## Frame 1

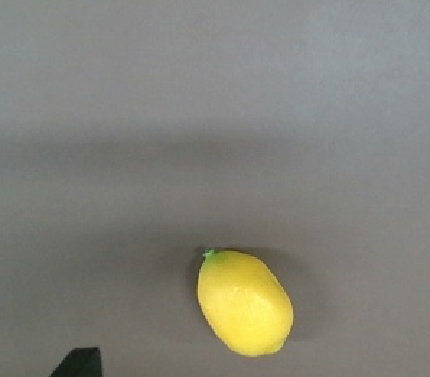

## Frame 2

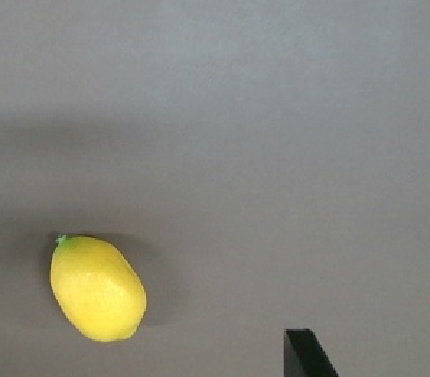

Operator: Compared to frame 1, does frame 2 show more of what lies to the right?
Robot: yes
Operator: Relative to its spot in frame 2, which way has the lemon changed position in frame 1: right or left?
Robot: right
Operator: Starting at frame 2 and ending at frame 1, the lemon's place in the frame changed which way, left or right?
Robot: right
